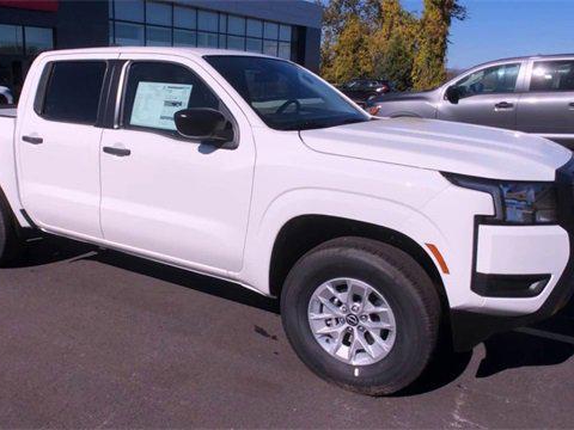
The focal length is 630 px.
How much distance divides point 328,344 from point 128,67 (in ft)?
7.66

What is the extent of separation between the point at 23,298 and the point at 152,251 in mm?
1260

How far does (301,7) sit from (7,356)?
39155 millimetres

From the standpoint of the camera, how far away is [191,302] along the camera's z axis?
465 centimetres

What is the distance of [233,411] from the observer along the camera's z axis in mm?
3218

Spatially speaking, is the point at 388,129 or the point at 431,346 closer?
the point at 431,346

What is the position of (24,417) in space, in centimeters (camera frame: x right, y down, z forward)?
(-131, 102, 308)

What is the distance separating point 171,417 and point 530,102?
27.1 feet

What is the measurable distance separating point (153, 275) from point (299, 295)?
2.09 metres

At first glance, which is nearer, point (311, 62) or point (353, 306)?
point (353, 306)

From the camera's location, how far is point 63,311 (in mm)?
4423

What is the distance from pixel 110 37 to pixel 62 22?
2.61 meters

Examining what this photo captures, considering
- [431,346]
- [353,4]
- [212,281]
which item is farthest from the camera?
[353,4]

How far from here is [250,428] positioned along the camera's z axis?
3077 mm

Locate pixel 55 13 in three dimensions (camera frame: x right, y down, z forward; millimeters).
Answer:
(-9579, -8349, 25573)

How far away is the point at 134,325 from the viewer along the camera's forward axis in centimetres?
422

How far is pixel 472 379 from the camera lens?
363 cm

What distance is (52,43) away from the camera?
26084 mm

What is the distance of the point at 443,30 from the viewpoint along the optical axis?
33.8 meters

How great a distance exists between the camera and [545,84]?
32.0 feet

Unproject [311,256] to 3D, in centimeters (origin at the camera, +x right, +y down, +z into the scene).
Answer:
(13, 22, 344)

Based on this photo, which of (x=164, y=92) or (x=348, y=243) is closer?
(x=348, y=243)

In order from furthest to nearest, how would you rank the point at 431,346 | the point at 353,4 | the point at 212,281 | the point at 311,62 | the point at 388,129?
the point at 353,4, the point at 311,62, the point at 212,281, the point at 388,129, the point at 431,346
